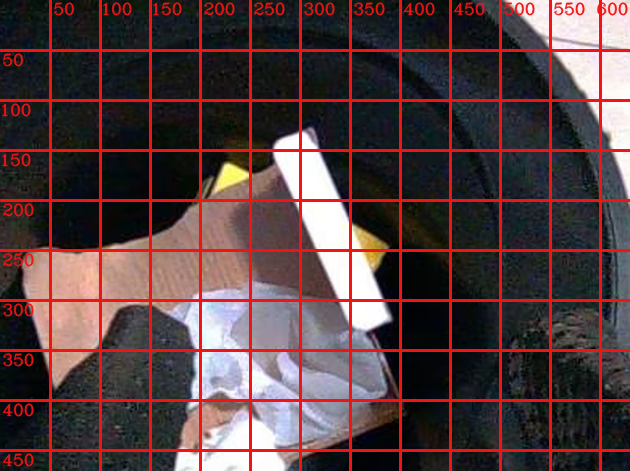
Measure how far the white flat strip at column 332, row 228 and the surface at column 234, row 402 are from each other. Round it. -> 10 cm
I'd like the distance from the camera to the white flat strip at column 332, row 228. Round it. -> 28 cm
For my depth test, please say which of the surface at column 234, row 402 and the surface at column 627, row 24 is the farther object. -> the surface at column 627, row 24
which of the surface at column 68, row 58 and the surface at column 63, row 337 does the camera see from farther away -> the surface at column 63, row 337
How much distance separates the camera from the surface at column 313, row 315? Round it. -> 30 cm
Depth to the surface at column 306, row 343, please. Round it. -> 30 cm
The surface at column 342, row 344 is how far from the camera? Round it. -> 30 cm
